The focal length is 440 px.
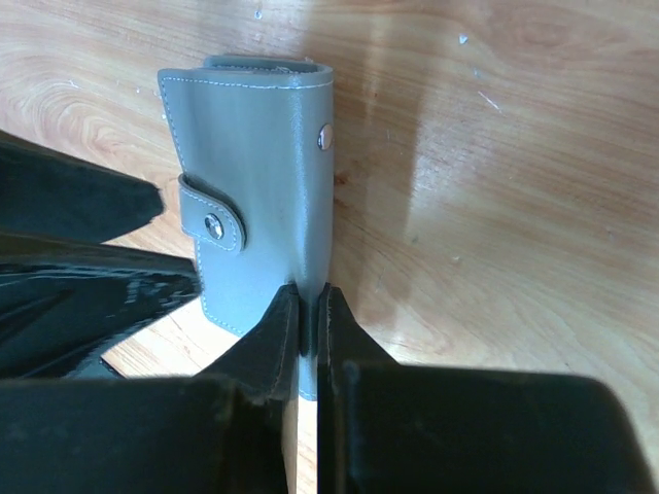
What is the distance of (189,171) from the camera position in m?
0.156

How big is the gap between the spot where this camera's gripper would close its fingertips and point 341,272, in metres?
0.025

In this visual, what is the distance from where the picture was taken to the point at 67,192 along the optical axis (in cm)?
12.5

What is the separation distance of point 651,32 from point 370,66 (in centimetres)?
6.6

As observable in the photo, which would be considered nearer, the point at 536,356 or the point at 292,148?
the point at 292,148

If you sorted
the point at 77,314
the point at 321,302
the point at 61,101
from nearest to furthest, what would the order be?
the point at 77,314 → the point at 321,302 → the point at 61,101

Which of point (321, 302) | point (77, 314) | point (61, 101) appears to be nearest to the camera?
point (77, 314)

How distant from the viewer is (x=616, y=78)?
0.101m

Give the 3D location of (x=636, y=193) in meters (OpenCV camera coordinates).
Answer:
(0.072, -0.013, 0.107)

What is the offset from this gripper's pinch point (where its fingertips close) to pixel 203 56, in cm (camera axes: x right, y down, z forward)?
(-3.4, -8.9, 1.3)

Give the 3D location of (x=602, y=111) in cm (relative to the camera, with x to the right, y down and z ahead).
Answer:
(6.3, -3.1, 10.5)

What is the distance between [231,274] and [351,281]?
4.5 cm

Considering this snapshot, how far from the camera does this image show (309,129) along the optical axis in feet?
0.361

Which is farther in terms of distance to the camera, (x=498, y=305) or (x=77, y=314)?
(x=498, y=305)

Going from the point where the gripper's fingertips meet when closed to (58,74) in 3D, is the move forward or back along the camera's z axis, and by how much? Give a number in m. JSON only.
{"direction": "forward", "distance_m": 0.069}

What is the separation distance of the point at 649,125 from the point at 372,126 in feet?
0.226

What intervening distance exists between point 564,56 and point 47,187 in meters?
0.139

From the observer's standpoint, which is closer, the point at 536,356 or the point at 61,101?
the point at 536,356

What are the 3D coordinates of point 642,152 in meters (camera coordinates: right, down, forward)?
(0.071, -0.022, 0.104)

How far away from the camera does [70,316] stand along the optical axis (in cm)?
10.1

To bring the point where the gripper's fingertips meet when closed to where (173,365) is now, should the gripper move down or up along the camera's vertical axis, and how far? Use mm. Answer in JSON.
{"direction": "down", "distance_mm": 55}

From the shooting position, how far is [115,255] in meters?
0.103

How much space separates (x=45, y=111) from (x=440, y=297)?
23.5 centimetres

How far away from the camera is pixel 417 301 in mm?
151

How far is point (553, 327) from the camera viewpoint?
13.0cm

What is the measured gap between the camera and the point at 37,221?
0.413 feet

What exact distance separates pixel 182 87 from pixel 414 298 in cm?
10.3
